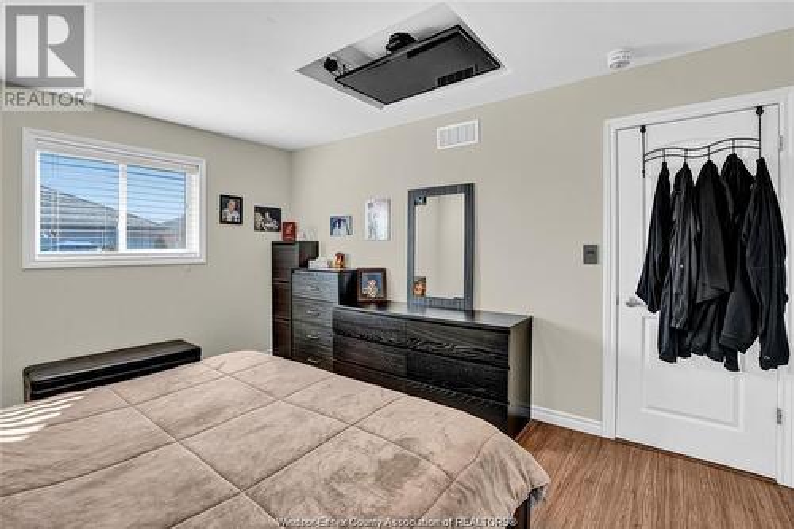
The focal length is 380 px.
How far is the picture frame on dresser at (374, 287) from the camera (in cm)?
369.5
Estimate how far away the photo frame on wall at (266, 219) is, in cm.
437.9
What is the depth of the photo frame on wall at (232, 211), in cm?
403.9
